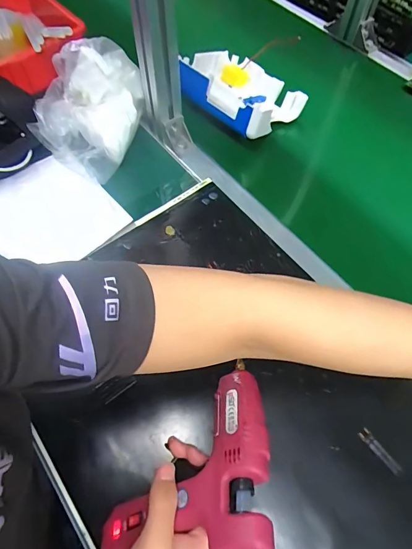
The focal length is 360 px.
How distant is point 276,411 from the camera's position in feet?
1.270

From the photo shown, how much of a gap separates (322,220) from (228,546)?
91.6 cm

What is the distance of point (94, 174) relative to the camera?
0.512 meters

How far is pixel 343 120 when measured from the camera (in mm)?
826

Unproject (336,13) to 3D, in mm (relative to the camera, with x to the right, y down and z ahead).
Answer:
(264, -526, 719)

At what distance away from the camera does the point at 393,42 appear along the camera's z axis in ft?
2.167

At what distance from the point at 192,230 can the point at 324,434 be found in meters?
0.293

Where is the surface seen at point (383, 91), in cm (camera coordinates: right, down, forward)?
(37.2, -38.5, 74.9)

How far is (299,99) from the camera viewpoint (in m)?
0.574

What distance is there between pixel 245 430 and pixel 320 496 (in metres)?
0.130

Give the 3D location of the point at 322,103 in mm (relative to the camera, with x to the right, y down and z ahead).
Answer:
(261, -384, 800)

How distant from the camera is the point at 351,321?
253mm

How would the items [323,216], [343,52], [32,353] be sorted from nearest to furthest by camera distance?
[32,353], [343,52], [323,216]

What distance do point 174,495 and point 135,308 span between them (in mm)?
164

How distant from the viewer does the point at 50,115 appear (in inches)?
20.73

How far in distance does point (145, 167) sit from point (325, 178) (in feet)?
1.911

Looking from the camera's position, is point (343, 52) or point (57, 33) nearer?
point (57, 33)

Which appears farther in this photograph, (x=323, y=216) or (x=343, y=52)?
(x=323, y=216)

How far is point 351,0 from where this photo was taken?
633mm

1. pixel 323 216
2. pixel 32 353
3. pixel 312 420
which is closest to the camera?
pixel 32 353

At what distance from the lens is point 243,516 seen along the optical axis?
253mm

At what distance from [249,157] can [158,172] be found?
161 millimetres
